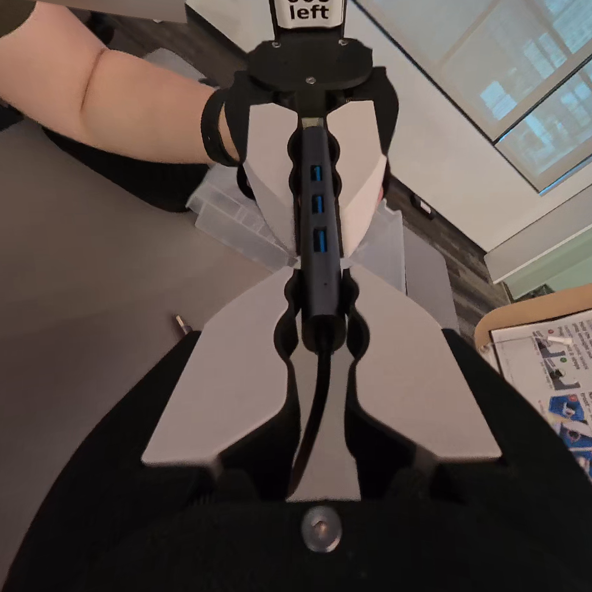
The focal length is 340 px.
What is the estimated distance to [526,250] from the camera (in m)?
3.022

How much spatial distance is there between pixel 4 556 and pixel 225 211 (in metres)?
0.336

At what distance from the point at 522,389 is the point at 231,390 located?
1.352 feet

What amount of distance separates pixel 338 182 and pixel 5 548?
0.299 meters

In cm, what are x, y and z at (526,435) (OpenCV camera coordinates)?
(4.6, 2.7, 6.4)

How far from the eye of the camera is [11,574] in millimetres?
54

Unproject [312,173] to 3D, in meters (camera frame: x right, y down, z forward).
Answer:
(0.009, -0.055, 0.152)

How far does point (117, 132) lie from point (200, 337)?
350 millimetres

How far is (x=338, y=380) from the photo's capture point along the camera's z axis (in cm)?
44.9

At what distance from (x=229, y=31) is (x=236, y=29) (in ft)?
0.180

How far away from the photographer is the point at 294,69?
0.627 feet

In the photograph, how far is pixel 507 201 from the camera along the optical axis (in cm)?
298.5

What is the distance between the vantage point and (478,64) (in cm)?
236.1

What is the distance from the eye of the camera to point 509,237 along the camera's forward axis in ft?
10.666

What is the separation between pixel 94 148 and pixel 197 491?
0.454m

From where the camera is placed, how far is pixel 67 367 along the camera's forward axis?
300mm

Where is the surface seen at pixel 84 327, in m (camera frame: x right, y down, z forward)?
(-0.184, 0.027, 0.322)

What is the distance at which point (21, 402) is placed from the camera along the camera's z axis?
273 mm
